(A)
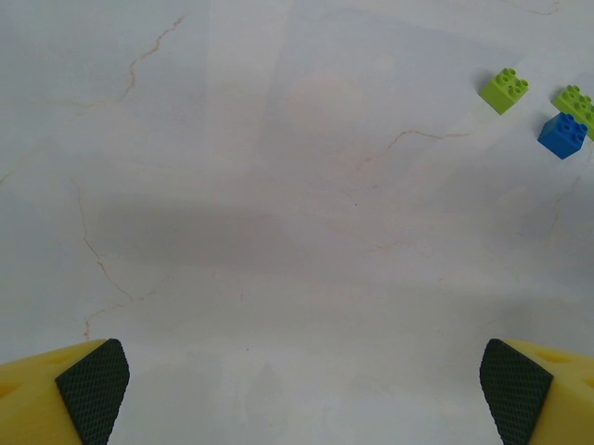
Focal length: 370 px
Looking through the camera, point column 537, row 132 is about 0.36 metres away.
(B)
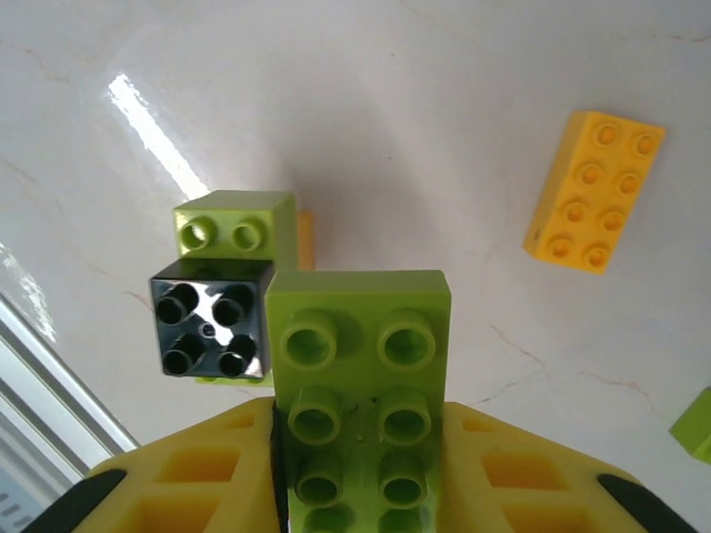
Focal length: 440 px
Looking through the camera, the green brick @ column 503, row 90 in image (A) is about 0.34 metres away.
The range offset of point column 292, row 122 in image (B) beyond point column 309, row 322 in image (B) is 0.12 metres.
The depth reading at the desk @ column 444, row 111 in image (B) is 0.19 metres.
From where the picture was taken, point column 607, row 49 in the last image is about 0.18 metres away.
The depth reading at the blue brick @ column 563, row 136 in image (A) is 0.34 metres.
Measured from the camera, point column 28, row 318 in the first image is 0.19 metres away.
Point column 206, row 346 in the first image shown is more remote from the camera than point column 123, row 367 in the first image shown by 0.12 metres.
